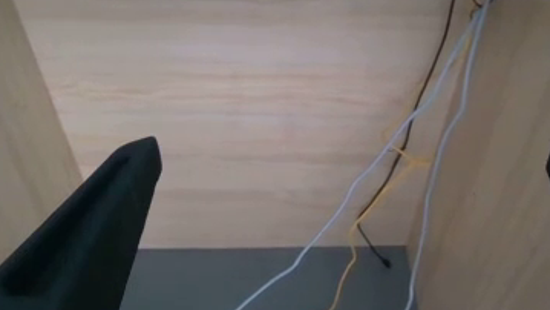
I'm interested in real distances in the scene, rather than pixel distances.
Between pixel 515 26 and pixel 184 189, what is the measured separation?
722 mm

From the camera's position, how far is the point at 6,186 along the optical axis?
0.786m

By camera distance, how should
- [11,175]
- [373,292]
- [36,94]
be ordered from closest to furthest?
1. [11,175]
2. [36,94]
3. [373,292]

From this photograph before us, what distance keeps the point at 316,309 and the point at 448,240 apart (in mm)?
357

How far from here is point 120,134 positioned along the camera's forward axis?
102.1cm

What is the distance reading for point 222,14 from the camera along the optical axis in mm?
841

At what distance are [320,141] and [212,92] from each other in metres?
0.232

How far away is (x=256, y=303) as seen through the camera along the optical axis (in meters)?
1.165

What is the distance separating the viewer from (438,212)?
1007 mm

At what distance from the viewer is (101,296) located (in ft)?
0.329

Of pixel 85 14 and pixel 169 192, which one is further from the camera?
pixel 169 192

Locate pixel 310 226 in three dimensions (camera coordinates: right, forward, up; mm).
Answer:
(88, 1205, -168)

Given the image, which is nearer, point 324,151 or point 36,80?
point 36,80

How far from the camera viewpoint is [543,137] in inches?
24.40

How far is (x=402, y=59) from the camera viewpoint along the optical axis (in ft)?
2.901

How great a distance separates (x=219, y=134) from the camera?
101.5cm

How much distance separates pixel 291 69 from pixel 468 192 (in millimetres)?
370

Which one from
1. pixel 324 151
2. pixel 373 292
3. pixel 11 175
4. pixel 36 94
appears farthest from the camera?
pixel 373 292

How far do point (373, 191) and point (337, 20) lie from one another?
0.420m

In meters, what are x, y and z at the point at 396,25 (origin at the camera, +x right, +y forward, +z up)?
(0.202, 0.843, 0.212)

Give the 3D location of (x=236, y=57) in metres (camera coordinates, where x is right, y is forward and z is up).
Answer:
(-0.060, 0.894, 0.164)

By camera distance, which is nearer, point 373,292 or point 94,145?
point 94,145

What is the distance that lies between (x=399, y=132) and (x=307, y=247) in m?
0.407
